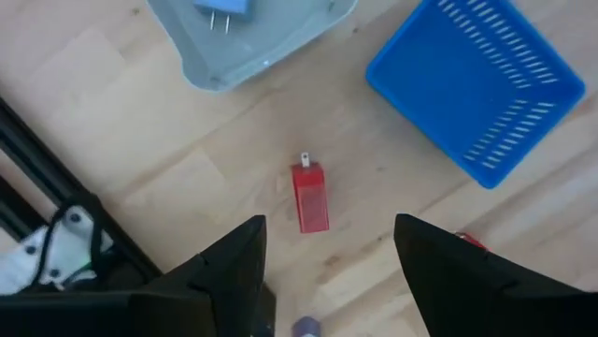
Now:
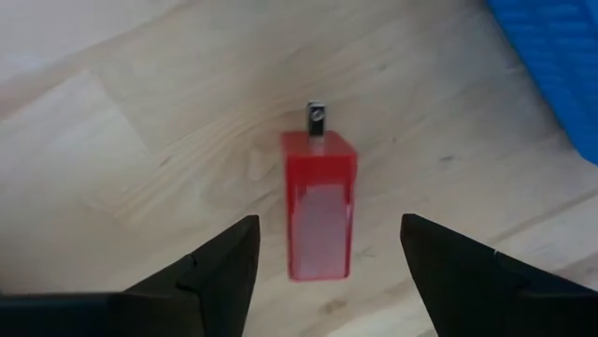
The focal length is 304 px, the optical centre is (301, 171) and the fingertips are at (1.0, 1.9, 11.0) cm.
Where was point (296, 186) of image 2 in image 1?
[298, 188]
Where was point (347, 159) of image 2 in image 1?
[320, 173]
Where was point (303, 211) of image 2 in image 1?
[303, 196]
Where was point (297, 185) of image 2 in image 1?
[299, 188]
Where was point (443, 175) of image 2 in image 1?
[379, 176]
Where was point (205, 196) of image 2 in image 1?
[256, 202]
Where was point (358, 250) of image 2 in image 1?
[341, 224]
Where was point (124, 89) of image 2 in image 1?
[216, 154]
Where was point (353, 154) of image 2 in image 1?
[322, 171]
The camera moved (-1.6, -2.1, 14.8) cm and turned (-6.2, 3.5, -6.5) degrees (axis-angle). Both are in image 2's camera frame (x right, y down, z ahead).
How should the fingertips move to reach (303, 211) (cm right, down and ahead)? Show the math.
Same point in image 1: (303, 196)
Lens distortion: small
With the camera's turn undone = (303, 196) rotated by (6.2, -3.5, 6.5) degrees = (283, 162)
Shift in y = 162 - 211 = -49 px
Pixels from centre = 162 - 171 = -9 px
Depth = (focal length × move down - pixels from centre × move ahead) / shift = (304 × (-2.1) - (-9) × 14.8) / (-49) = (-638.4 - (-133.2)) / (-49) = -505.2 / (-49) = 10.3 cm
Right of the camera = (x - centre x) × depth / focal length = (303 - 301) × 10.3 / 304 = 0.1 cm
Down from the camera = (y - centre y) × depth / focal length = (211 - 171) × 10.3 / 304 = 1.4 cm
Offset = (right, down, depth) - fingertips = (0.1, 1.4, 10.3) - (1.0, 1.9, 11.0) = (-0.9, -0.5, -0.7) cm
Would closing now pinch that exact spot? yes
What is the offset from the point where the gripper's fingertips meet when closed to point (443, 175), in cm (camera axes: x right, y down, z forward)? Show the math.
Same point in image 1: (379, 176)
Lens distortion: small
With the camera's turn undone = (379, 176) rotated by (6.2, -3.5, 6.5) degrees = (360, 151)
Shift in x = 360 - 443 = -83 px
Pixels from centre = 360 - 301 = 59 px
Depth = (focal length × move right - pixels from centre × move ahead) / shift = (304 × (-1.6) - 59 × 14.8) / (-83) = (-486.4 - 873.2) / (-83) = -1359.6 / (-83) = 16.4 cm
Right of the camera = (x - centre x) × depth / focal length = (443 - 301) × 16.4 / 304 = 7.7 cm
Down from the camera = (y - centre y) × depth / focal length = (175 - 171) × 16.4 / 304 = 0.2 cm
Offset = (right, down, depth) - fingertips = (7.7, 0.2, 16.4) - (1.0, 1.9, 11.0) = (6.7, -1.7, 5.4) cm
Would closing now pinch that exact spot? no
